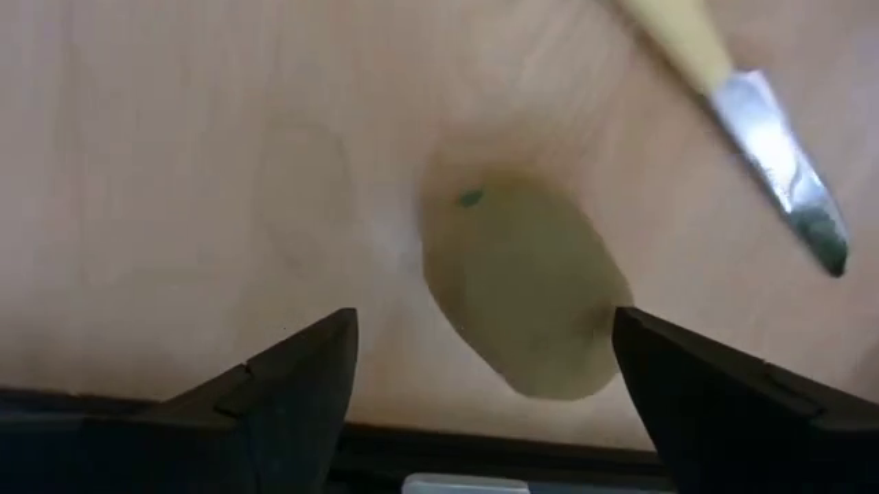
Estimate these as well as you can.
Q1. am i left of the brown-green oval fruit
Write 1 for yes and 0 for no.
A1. 1

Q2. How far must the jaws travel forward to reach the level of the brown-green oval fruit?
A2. 0.8 centimetres

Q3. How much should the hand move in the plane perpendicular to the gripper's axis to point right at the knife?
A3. 8.4 centimetres to the right and 5.1 centimetres up

